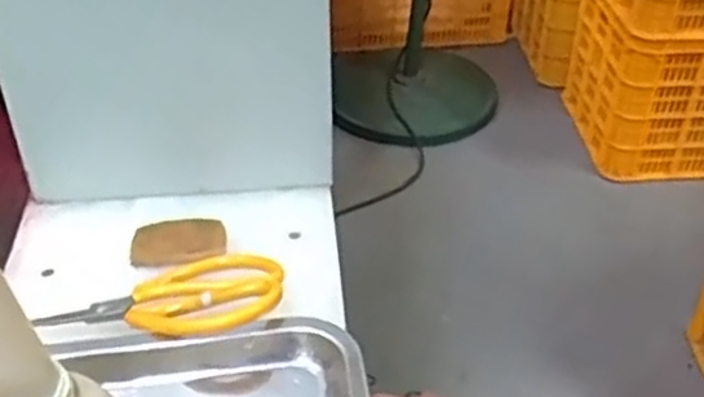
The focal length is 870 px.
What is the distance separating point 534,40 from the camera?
254.8cm

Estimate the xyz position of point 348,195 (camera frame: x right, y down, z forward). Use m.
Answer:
(-0.011, -0.007, 2.404)

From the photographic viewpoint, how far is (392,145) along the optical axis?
2.282m

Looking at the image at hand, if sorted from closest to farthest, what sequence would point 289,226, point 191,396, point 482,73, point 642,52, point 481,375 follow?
point 191,396
point 289,226
point 481,375
point 642,52
point 482,73

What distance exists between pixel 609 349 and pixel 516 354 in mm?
188

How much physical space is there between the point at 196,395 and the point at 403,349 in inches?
45.56

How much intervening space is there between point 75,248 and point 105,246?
0.071 feet

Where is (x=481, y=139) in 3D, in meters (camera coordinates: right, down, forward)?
(0.329, -0.151, 2.215)

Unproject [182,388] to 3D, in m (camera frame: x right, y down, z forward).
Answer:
(-0.103, 0.115, 0.526)

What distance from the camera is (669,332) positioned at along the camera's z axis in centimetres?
171.7

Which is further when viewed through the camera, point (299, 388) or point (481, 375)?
point (481, 375)

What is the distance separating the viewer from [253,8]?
2.113 ft

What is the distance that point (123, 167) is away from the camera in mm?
691

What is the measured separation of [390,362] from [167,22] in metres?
1.106

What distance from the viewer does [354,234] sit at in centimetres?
171.7

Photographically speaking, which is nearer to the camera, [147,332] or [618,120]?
[147,332]

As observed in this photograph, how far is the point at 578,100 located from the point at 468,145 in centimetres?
40.9

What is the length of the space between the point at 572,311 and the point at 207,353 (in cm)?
130.9

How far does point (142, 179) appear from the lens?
0.696 meters

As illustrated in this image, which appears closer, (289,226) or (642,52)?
(289,226)

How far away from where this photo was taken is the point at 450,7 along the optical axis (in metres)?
2.718

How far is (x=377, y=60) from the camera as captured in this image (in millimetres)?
2438

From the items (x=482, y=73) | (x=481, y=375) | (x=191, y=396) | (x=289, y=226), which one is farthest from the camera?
(x=482, y=73)
